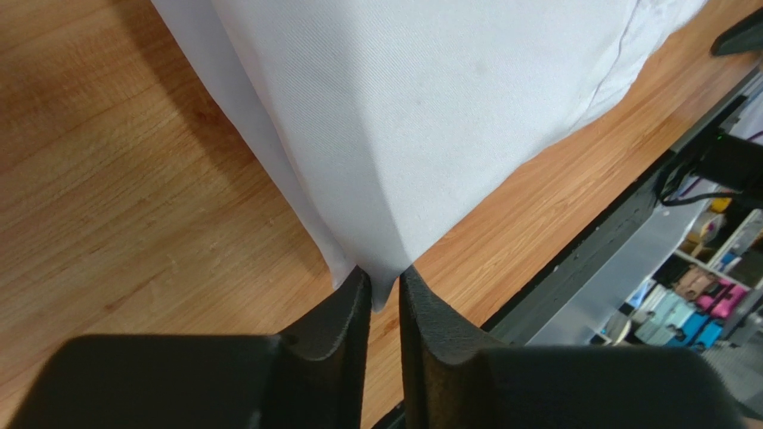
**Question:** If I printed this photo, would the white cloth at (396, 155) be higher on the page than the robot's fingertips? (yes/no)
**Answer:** yes

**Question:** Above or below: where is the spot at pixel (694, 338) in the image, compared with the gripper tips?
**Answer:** below

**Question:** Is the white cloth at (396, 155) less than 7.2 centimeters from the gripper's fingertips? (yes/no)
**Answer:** yes

